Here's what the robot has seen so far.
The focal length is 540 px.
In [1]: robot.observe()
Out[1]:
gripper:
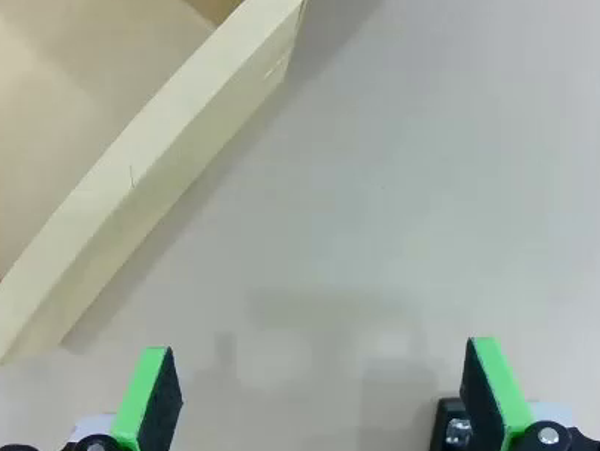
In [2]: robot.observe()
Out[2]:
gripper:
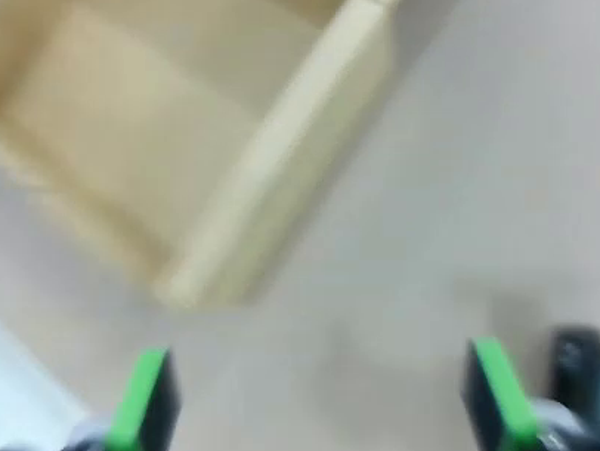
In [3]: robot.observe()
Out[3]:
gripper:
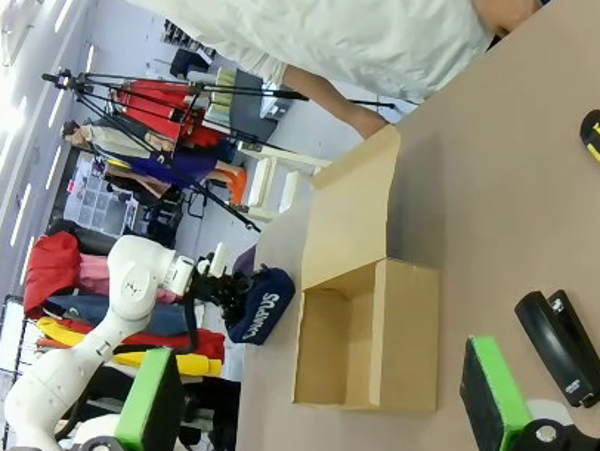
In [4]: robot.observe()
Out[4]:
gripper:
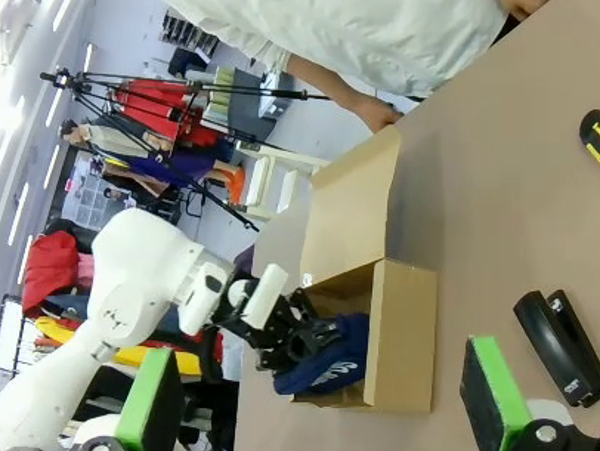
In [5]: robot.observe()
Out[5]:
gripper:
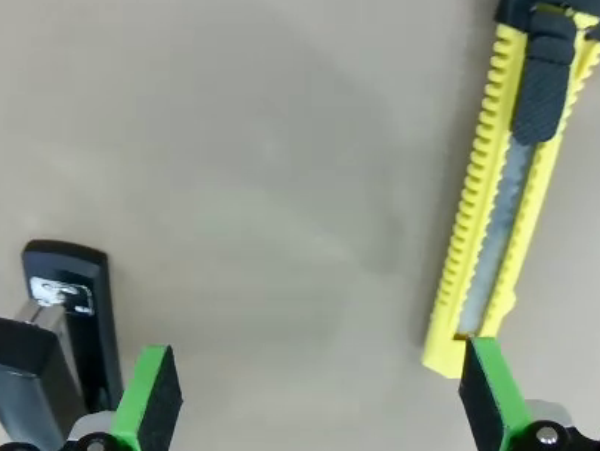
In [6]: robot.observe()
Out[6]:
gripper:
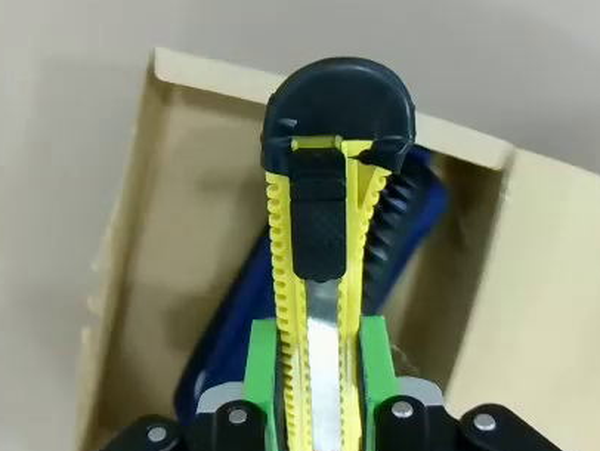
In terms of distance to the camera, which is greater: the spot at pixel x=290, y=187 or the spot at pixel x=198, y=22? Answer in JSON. {"estimate": "spot at pixel x=198, y=22"}
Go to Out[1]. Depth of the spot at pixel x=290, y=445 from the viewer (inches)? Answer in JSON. {"estimate_in": 10.1}
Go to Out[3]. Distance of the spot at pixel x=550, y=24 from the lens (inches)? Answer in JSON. {"estimate_in": 22.1}
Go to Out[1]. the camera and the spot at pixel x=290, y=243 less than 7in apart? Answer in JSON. {"estimate": false}
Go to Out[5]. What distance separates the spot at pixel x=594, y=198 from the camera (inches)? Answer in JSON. {"estimate_in": 6.1}
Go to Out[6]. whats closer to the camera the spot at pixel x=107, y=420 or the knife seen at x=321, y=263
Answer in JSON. {"estimate": "knife seen at x=321, y=263"}
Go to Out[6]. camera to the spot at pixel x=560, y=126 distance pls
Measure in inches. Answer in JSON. {"estimate_in": 13.4}
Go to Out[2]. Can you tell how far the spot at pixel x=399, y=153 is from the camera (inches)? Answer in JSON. {"estimate_in": 12.5}
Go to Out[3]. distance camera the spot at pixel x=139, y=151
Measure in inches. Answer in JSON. {"estimate_in": 182.9}
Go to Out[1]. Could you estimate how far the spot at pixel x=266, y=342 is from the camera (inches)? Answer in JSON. {"estimate_in": 10.2}
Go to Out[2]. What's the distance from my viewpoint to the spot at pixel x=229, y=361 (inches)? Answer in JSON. {"estimate_in": 13.0}
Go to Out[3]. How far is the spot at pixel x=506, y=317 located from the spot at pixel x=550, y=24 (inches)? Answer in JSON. {"estimate_in": 13.7}
